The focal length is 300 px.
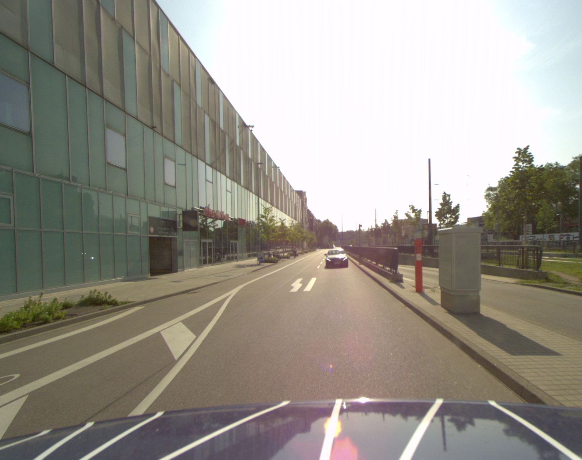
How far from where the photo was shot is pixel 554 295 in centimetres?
737

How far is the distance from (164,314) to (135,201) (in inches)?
444

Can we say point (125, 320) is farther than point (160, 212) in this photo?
No

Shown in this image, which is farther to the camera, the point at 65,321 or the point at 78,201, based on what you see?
the point at 78,201

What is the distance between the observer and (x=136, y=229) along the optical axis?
18.5 metres

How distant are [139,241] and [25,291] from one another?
654cm

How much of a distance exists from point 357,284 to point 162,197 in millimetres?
15086

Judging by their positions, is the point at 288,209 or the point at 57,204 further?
the point at 288,209

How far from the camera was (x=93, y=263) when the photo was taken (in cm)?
1551

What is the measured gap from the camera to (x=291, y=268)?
2515cm

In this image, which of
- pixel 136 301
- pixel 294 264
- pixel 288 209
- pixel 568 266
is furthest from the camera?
pixel 288 209

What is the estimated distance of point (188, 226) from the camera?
23.1 metres

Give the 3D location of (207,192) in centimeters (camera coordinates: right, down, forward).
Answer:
(-690, -320, 2792)

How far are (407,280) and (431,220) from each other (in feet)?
58.4

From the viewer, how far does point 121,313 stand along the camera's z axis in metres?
9.60

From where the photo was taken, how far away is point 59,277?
45.3 ft

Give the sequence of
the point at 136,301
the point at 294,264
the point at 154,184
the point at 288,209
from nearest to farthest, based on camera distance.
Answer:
the point at 136,301 < the point at 154,184 < the point at 294,264 < the point at 288,209

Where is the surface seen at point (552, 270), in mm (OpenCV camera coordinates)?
(11619, 1762, 11313)

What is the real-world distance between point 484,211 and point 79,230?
75.4m

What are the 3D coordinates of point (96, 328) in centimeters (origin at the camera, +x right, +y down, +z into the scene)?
(-449, 238, 782)

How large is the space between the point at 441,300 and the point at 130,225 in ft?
55.7

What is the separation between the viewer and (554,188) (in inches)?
2432

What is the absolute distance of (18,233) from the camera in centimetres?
1242
